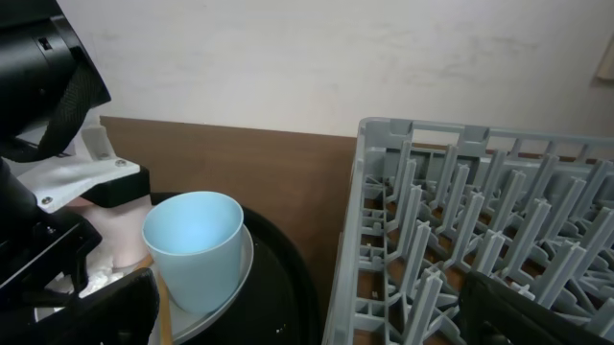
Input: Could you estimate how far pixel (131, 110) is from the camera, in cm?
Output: 69.2 cm
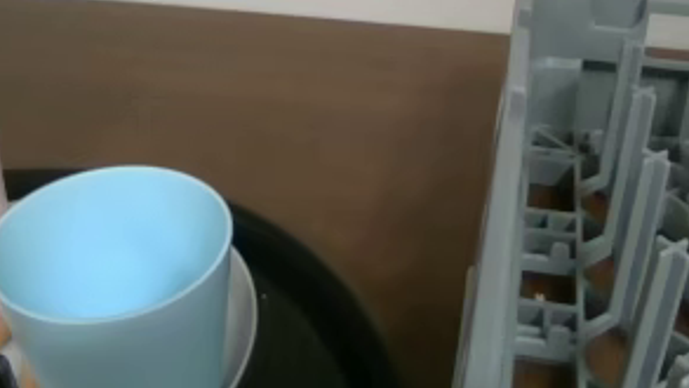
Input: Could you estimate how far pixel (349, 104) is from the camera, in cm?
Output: 51.5 cm
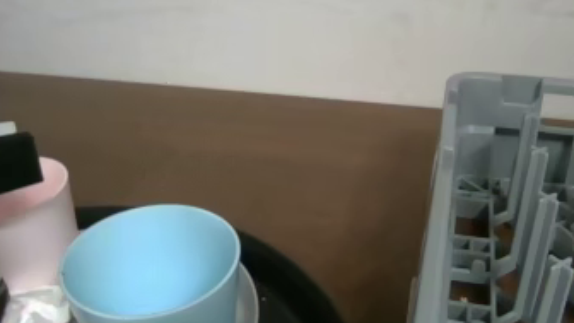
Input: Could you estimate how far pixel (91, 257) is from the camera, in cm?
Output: 26.3 cm
